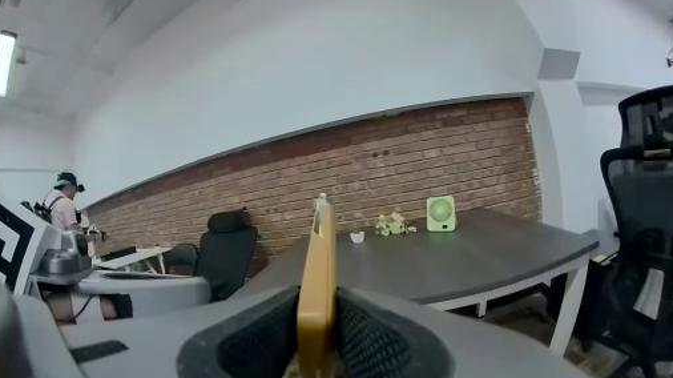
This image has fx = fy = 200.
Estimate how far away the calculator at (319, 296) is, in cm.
9.7
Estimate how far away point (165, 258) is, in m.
1.55
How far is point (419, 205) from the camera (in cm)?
117.5
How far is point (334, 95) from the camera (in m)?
1.12
